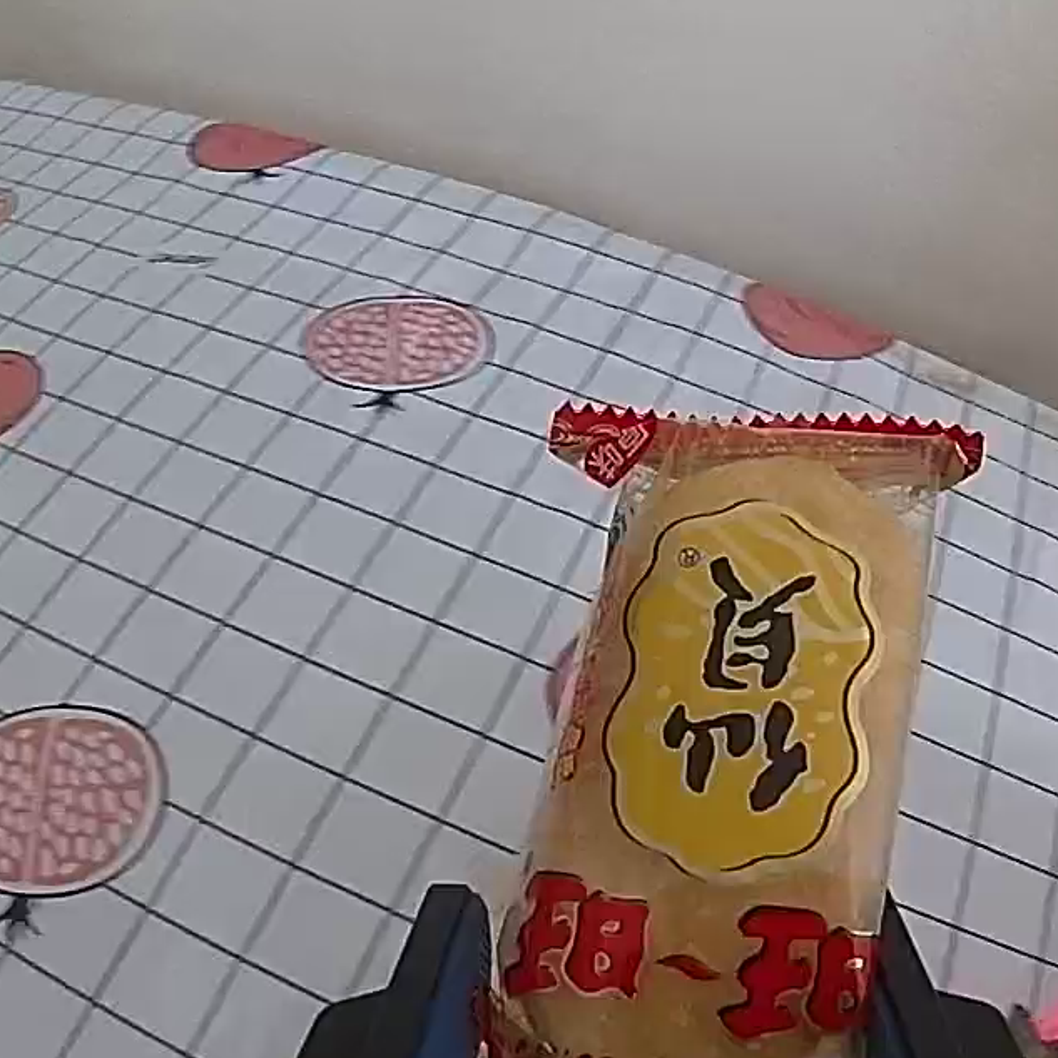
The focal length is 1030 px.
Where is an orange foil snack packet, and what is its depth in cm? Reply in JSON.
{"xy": [686, 946], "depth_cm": 10.3}
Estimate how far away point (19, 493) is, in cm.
30.7
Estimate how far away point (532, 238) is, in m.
0.432
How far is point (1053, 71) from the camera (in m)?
0.373
